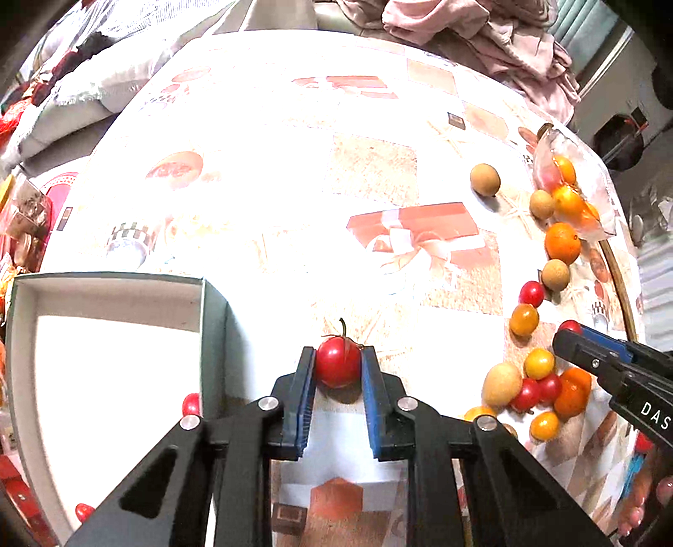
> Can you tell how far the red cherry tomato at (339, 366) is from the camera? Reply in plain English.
Looks like 11.2 cm.
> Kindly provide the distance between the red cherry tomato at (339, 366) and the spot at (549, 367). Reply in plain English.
Roughly 14.3 cm in a straight line.
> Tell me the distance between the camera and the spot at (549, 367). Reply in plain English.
12.7 cm from the camera.
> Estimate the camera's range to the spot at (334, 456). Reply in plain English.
11.8 cm.
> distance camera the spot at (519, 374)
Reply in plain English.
Close to 11.9 cm.
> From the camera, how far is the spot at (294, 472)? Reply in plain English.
Roughly 11.3 cm from the viewpoint.
